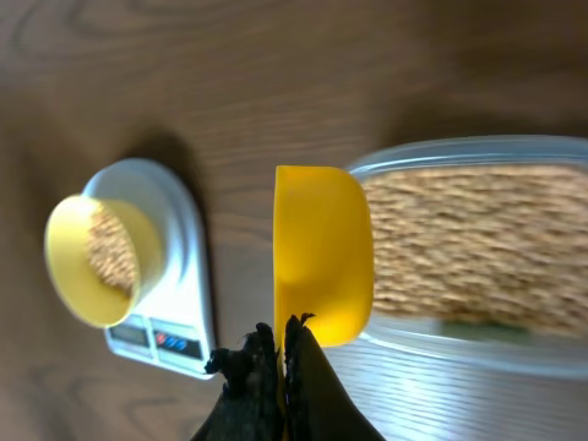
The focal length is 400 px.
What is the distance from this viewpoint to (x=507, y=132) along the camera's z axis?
0.26m

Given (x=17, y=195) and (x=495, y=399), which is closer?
(x=495, y=399)

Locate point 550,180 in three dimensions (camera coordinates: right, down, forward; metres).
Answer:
(0.131, -0.020, 0.211)

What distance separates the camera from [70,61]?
422mm

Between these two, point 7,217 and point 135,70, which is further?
point 7,217

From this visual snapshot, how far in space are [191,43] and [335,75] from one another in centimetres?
14.1

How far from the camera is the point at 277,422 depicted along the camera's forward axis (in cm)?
6.1

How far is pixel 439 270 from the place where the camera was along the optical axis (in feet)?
0.80

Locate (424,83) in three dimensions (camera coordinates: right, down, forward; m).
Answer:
(0.088, -0.093, 0.274)

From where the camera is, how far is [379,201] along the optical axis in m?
0.24

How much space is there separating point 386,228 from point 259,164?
140 mm

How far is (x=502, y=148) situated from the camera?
20.3cm

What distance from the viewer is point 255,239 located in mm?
356

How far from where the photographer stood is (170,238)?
35.1cm

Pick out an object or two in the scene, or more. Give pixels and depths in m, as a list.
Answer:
- yellow scoop [324,251]: 0.114 m

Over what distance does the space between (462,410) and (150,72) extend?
0.40 metres

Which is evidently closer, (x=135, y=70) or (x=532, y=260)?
(x=532, y=260)

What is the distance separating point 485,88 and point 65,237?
37.0 centimetres
